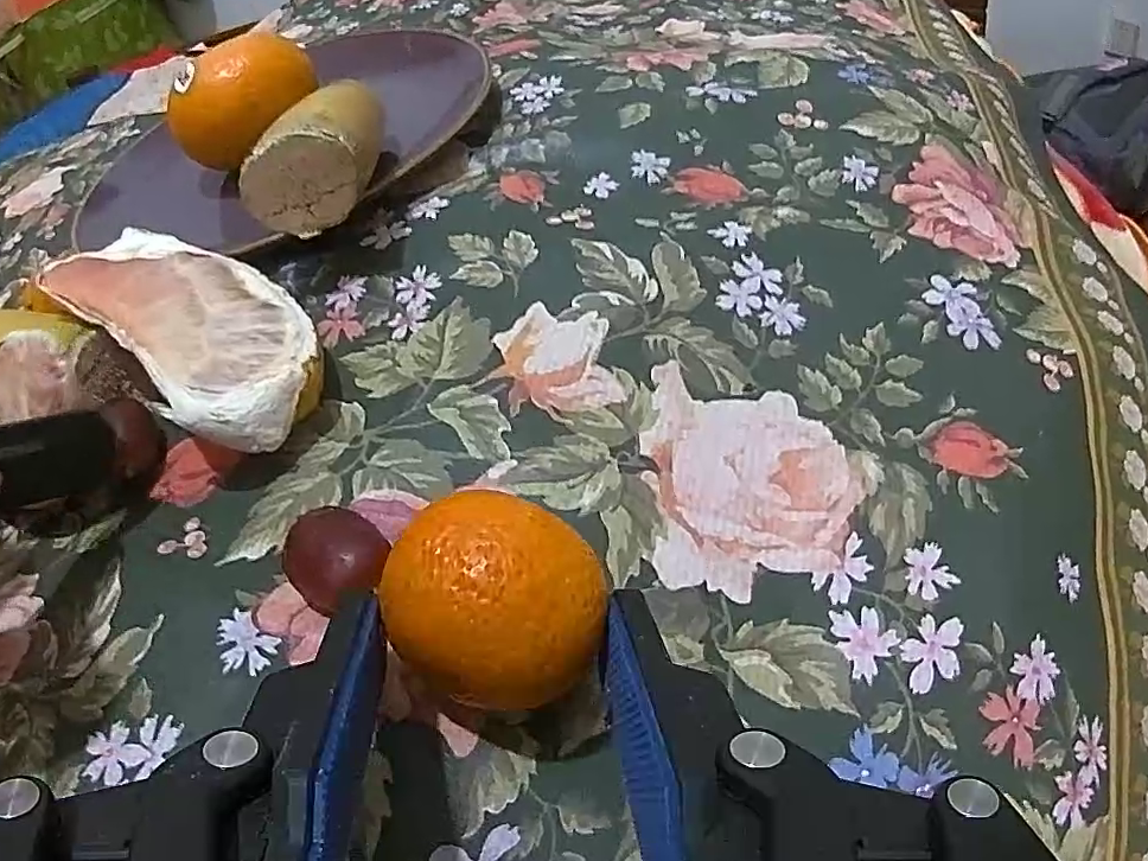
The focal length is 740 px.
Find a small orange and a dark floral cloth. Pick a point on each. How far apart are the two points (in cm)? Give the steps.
Small orange: pixel (490, 592), depth ≈ 10.5 cm
Dark floral cloth: pixel (759, 292), depth ≈ 18.8 cm
Offset in the image plane ≈ 9.6 cm
Depth offset = 18.8 − 10.5 = 8.3 cm
Total distance = √(offset in the image plane² + depth offset²) = √(9.6² + 8.3²) = 12.7 cm
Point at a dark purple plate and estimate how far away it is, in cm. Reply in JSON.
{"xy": [431, 78], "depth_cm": 28.9}
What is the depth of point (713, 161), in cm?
23.1
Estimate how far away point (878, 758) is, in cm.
11.2
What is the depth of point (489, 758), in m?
0.119
